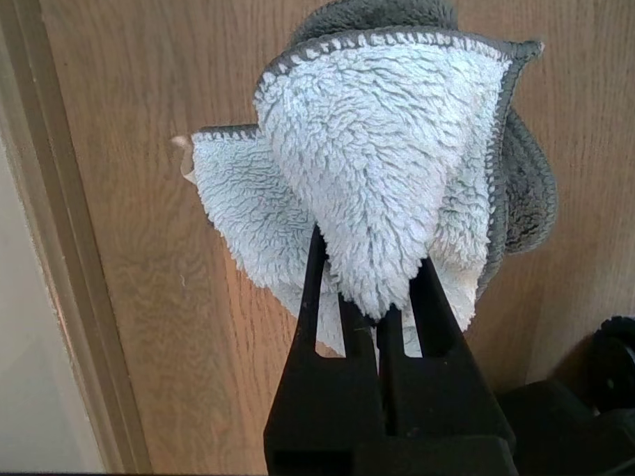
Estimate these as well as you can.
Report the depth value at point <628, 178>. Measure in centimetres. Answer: It's 46 centimetres away.
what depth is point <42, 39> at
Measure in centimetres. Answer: Close to 41 centimetres.
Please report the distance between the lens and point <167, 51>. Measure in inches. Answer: I'd estimate 16 inches.
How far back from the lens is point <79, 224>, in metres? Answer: That's 0.48 metres.
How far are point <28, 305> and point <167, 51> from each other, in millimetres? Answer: 274 millimetres
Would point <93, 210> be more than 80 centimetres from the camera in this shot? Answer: No.
